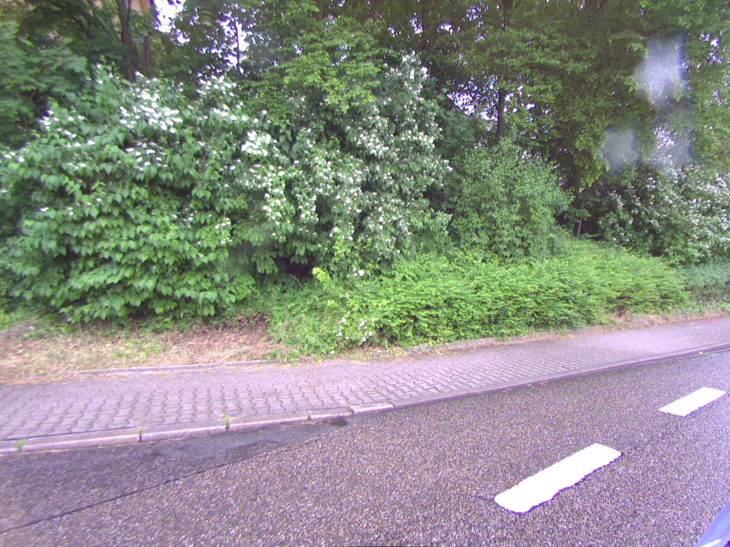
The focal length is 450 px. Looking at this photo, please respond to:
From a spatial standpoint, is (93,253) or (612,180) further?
(612,180)

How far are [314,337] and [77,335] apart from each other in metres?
3.26

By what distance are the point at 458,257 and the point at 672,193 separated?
8.20 m

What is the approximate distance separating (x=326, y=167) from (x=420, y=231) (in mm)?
3180

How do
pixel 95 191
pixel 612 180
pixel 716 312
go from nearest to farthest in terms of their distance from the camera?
pixel 95 191 < pixel 716 312 < pixel 612 180

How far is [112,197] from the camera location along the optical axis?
19.3ft

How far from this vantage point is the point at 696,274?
11897 millimetres

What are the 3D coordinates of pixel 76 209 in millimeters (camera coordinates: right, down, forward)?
(-3654, -784, 5945)

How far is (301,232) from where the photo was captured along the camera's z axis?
6.91m

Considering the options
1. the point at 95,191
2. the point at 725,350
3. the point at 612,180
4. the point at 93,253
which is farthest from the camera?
the point at 612,180

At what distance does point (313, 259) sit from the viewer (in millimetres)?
7959

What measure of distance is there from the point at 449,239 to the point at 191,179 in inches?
205

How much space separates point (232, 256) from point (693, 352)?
790 cm

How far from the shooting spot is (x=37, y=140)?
543cm

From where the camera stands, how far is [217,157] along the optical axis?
6.43 metres

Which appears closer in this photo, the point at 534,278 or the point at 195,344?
the point at 195,344

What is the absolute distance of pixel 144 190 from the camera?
5.95 m

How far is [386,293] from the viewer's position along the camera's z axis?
23.4 ft

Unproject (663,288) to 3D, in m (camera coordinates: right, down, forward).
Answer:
(7.32, 0.36, 10.74)

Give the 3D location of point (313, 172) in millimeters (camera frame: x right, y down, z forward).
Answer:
(-778, -1472, 6891)

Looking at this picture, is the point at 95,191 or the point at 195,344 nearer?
the point at 95,191

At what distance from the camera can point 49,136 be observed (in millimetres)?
6572

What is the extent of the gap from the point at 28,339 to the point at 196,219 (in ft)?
8.72
